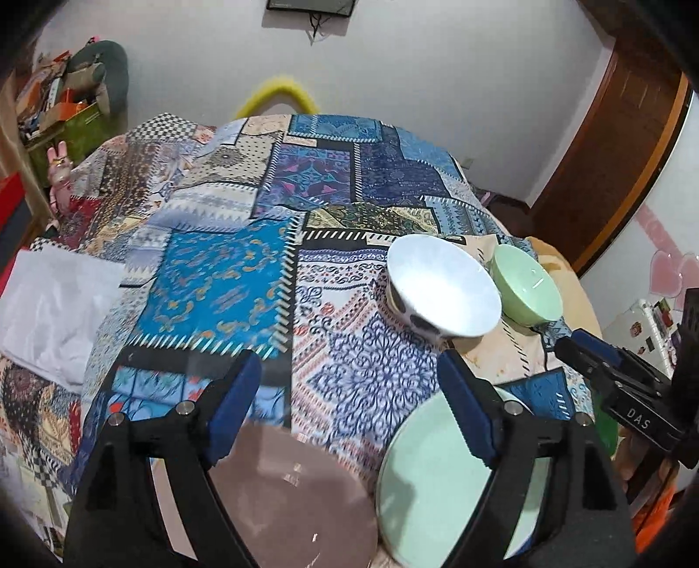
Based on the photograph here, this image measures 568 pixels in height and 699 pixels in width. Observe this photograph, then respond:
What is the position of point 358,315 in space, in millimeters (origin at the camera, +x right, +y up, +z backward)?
(9, -34, -282)

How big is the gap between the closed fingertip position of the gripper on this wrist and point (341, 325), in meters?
0.145

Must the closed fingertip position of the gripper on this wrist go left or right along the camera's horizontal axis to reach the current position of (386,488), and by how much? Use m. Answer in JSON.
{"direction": "right", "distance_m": 0.027}

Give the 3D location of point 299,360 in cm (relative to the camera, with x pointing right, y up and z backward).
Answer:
(-4.7, -7.3, -24.1)

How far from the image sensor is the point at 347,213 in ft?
1.392

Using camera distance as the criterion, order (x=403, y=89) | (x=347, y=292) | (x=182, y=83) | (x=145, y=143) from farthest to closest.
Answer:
1. (x=403, y=89)
2. (x=182, y=83)
3. (x=145, y=143)
4. (x=347, y=292)

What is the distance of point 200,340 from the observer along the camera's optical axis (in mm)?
224

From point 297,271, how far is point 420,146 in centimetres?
58.7

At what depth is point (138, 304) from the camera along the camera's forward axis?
0.297 metres

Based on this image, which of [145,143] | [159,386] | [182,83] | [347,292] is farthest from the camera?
[182,83]

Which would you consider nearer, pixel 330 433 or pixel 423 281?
pixel 330 433

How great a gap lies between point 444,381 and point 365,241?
10.06 inches

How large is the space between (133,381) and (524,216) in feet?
8.617

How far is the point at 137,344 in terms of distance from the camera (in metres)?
0.212

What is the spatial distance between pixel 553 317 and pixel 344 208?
37.0 cm

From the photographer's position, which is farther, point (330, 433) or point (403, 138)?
point (403, 138)

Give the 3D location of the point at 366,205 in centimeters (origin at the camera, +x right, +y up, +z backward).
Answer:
(3.0, 14.1, -47.5)

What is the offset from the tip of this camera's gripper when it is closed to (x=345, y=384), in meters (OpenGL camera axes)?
(-0.004, -0.058, -0.103)

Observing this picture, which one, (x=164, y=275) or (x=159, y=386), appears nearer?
(x=159, y=386)

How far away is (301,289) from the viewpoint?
29.2 centimetres

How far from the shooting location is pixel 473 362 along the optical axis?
0.841 feet

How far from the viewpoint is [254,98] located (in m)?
1.067

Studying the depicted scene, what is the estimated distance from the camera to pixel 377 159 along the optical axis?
0.610 metres

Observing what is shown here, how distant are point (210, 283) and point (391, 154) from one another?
0.545m

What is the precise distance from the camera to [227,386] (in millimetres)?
83

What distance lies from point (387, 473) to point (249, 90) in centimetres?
152.0

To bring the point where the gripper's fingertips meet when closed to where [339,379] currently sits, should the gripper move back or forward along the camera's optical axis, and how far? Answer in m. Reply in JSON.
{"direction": "forward", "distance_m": 0.106}
